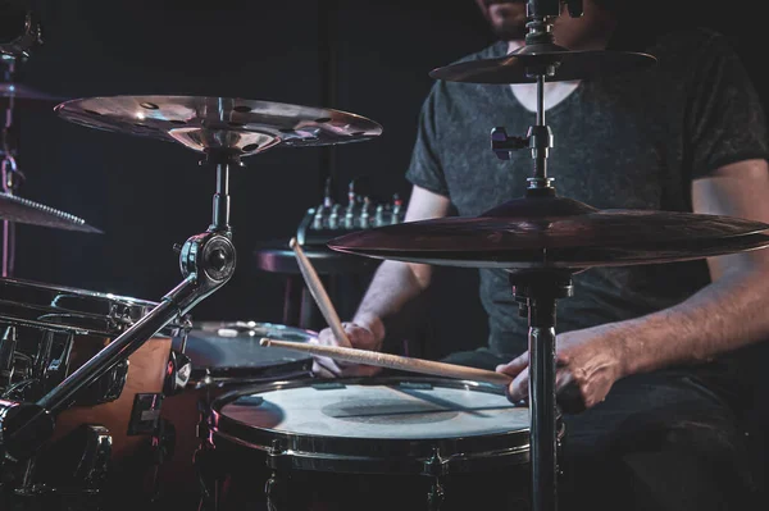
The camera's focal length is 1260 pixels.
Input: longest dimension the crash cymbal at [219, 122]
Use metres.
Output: Approximately 0.34 metres.
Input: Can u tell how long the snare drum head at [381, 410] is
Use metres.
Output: Approximately 0.36 metres.
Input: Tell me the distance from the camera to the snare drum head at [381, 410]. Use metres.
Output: Approximately 1.47 metres.
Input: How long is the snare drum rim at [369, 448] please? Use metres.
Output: Approximately 0.33 metres.
